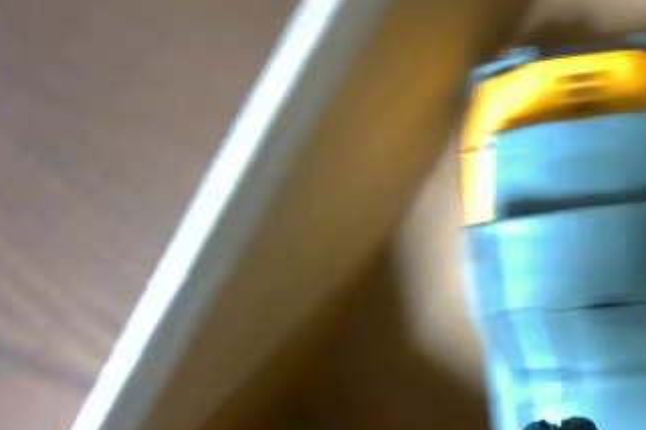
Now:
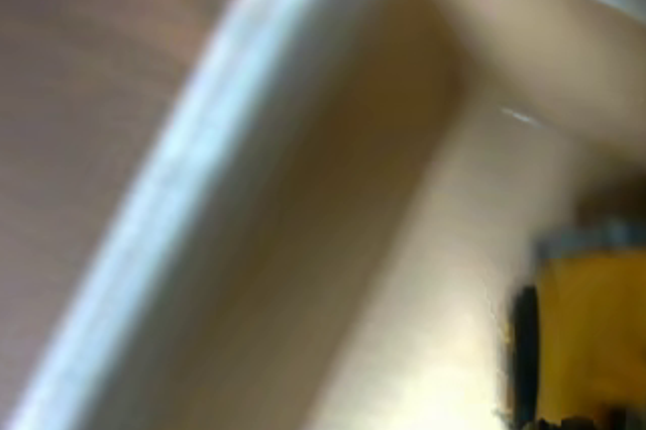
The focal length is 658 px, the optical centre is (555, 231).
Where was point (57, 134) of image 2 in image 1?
out of view
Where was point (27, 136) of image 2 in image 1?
out of view
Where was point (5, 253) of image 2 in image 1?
[219, 16]
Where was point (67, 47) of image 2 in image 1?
out of view
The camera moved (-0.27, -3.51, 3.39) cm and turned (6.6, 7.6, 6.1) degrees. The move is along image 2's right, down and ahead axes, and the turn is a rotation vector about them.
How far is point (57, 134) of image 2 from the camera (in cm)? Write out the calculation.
Match in image 1: out of view, so can't triangulate
Depth: about 15.2 cm
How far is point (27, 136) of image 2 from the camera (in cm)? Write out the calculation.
Match in image 1: out of view, so can't triangulate
Depth: about 15.2 cm
